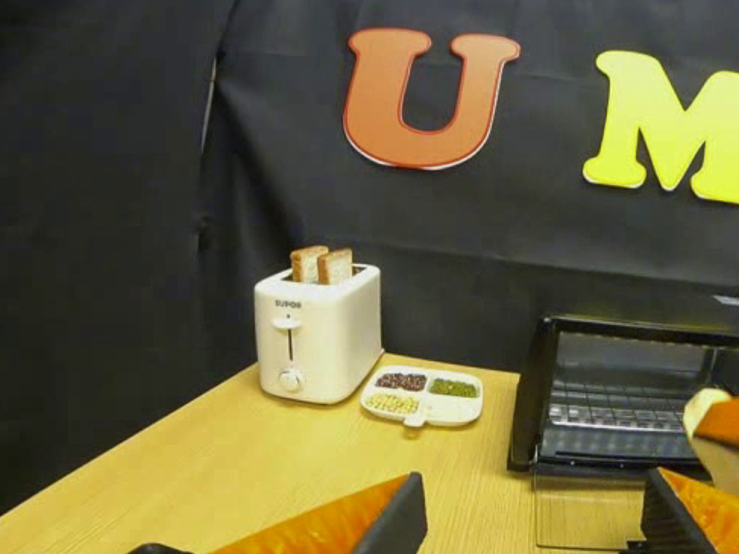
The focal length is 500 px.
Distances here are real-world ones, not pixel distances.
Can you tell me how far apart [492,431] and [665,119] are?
2.143 feet

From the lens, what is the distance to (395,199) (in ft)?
2.672

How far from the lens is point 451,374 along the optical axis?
661mm

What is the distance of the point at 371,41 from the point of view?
31.13 inches

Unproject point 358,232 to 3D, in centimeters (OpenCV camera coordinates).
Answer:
(-2.0, -8.4, 83.2)

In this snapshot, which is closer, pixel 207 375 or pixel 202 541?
pixel 202 541

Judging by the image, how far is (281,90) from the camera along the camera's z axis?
0.807 m

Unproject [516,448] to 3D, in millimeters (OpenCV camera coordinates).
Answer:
(128, 185, 416)

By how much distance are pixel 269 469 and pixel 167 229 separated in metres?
0.526

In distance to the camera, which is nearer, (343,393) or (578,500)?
(578,500)

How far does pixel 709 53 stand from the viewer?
0.630m

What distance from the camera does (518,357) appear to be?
2.581 ft

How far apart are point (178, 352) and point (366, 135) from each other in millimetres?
550

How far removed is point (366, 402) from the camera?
565 millimetres

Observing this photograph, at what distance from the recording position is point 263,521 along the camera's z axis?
0.352m

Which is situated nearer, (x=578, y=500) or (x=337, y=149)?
(x=578, y=500)

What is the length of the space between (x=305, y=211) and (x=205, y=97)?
306 mm

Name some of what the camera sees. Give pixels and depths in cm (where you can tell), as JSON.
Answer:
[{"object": "snack tray", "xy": [422, 395], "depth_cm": 58.9}, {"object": "black electric oven", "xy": [668, 393]}, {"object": "white toaster", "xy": [317, 331], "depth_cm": 54.7}]
